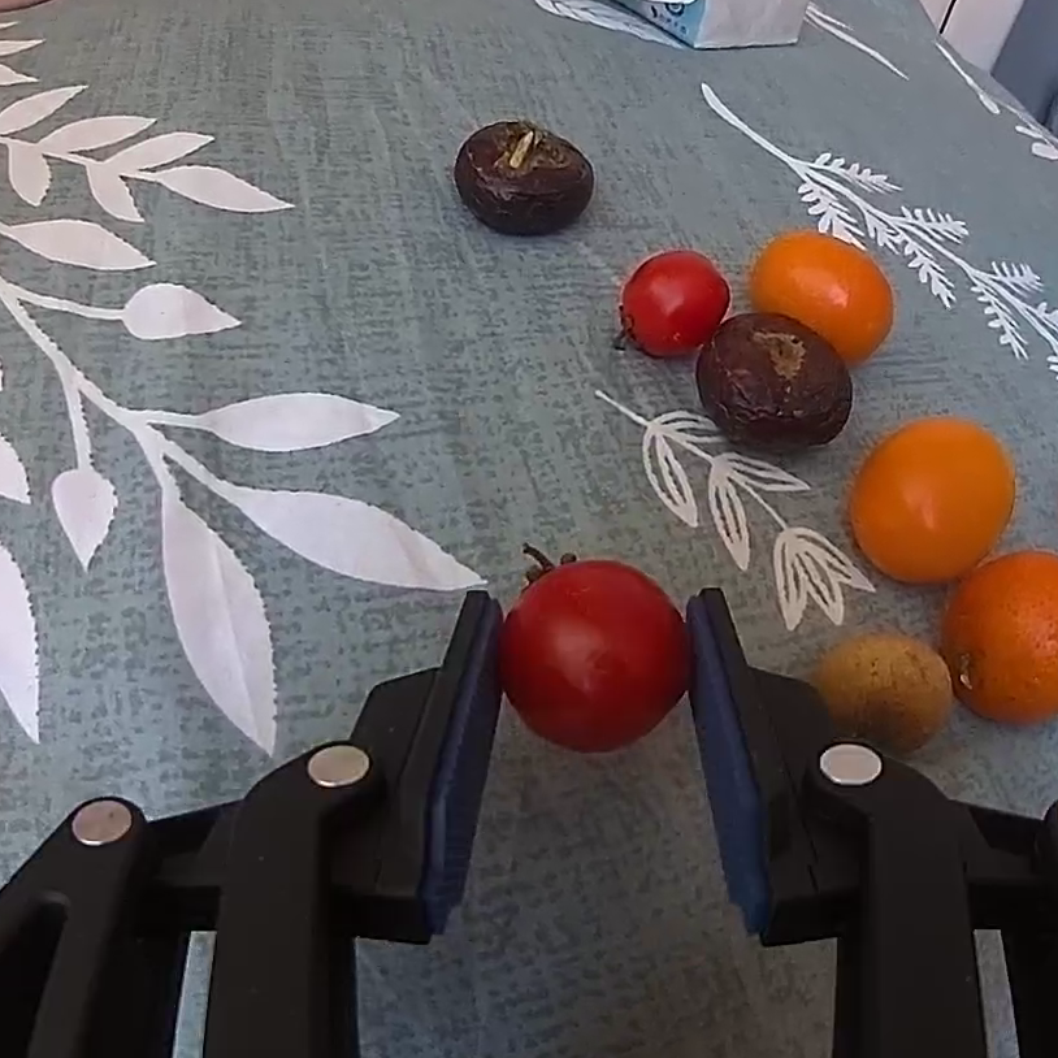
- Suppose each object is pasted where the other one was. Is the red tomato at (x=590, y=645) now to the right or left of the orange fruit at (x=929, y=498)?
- right
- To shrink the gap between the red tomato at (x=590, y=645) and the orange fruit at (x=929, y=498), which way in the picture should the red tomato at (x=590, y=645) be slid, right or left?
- right
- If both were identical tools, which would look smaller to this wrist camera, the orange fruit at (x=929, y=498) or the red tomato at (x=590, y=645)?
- the orange fruit
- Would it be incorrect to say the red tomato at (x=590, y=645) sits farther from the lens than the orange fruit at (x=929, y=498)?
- yes
